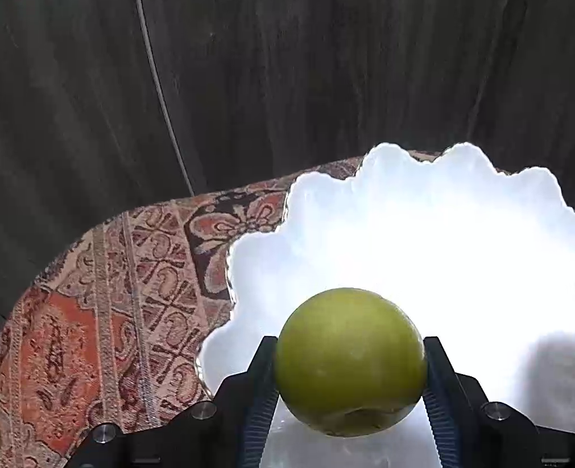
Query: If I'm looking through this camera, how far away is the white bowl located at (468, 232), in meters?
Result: 0.229 meters.
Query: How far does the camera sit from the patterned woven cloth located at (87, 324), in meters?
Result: 0.240 meters.
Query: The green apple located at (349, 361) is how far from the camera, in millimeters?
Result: 85 millimeters.
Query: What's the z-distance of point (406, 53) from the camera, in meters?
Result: 0.372 meters.
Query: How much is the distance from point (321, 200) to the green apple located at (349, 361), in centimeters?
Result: 14.5 centimeters.
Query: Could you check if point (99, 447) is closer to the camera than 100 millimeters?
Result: Yep.
